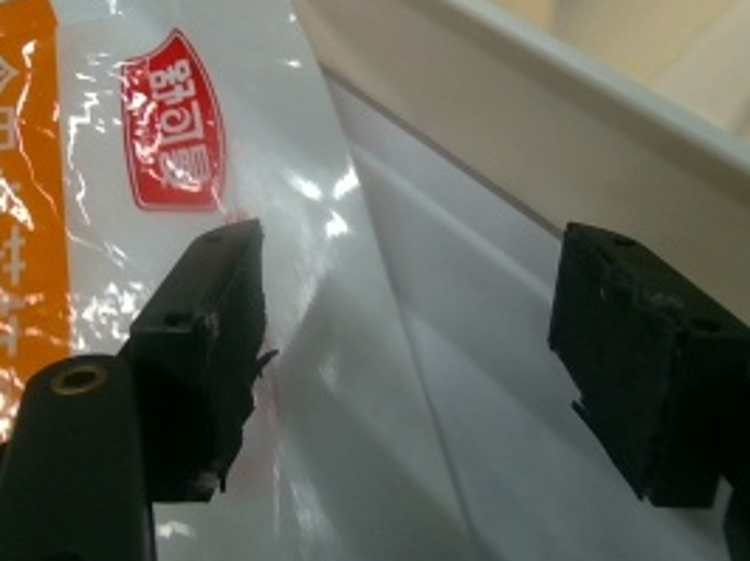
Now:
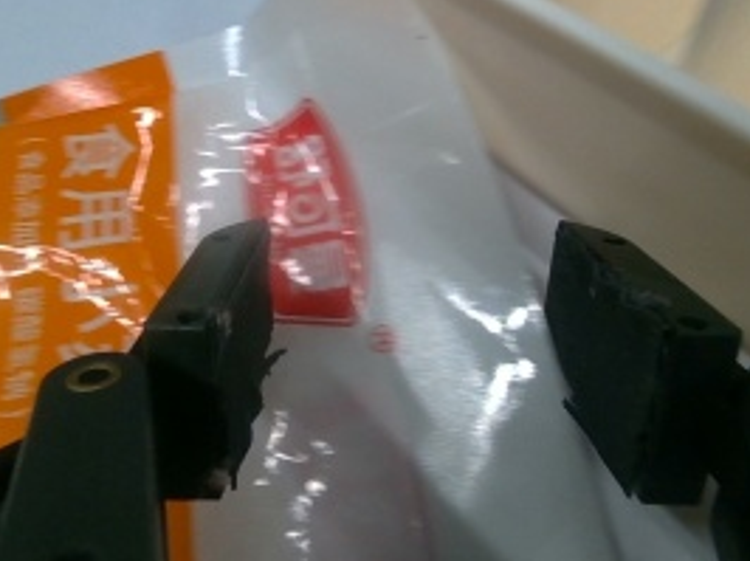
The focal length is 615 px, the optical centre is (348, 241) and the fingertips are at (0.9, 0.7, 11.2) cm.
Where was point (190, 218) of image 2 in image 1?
[71, 129]
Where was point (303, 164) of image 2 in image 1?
[172, 85]
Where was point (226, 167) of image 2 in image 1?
[105, 89]
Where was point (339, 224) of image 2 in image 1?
[203, 132]
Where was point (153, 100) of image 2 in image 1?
[37, 33]
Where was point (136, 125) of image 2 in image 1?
[22, 54]
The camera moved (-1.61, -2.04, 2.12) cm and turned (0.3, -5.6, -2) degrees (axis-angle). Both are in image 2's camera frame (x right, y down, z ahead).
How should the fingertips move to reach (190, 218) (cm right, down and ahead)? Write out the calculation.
Same point in image 1: (71, 129)
Lens distortion: small
With the camera's turn undone = (71, 129) rotated by (-0.3, 5.6, 2) degrees = (144, 128)
Parallax in y = 128 - 218 = -90 px
Pixels from centre = 128 - 241 = -113 px
Depth = (focal length · move down - pixels from centre · move ahead) / parallax = (615 · (-2.04) - (-113) · 2.12) / (-90) = (-1254.6 - (-239.56)) / (-90) = -1015.04 / (-90) = 11.3 cm
Right of the camera = (x - centre x) · depth / focal length = (190 - 348) · 11.3 / 615 = -2.9 cm
Down from the camera = (y - centre y) · depth / focal length = (218 - 241) · 11.3 / 615 = -0.4 cm
From the fingertips = (right, down, depth) - fingertips = (-2.9, -0.4, 11.3) - (0.9, 0.7, 11.2) = (-3.8, -1.1, 0.1) cm
Between the fingers? maybe
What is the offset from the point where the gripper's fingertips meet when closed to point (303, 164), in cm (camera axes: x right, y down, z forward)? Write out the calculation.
Same point in image 1: (172, 85)
Lens distortion: small
With the camera's turn undone = (172, 85) rotated by (-0.3, 5.6, 2) degrees = (241, 87)
Parallax in y = 87 - 164 = -77 px
Pixels from centre = 87 - 241 = -154 px
Depth = (focal length · move down - pixels from centre · move ahead) / parallax = (615 · (-2.04) - (-154) · 2.12) / (-77) = (-1254.6 - (-326.48)) / (-77) = -928.12 / (-77) = 12.1 cm
Right of the camera = (x - centre x) · depth / focal length = (303 - 348) · 12.1 / 615 = -0.9 cm
Down from the camera = (y - centre y) · depth / focal length = (164 - 241) · 12.1 / 615 = -1.5 cm
From the fingertips = (right, down, depth) - fingertips = (-0.9, -1.5, 12.1) - (0.9, 0.7, 11.2) = (-1.8, -2.2, 0.9) cm
Between the fingers? no
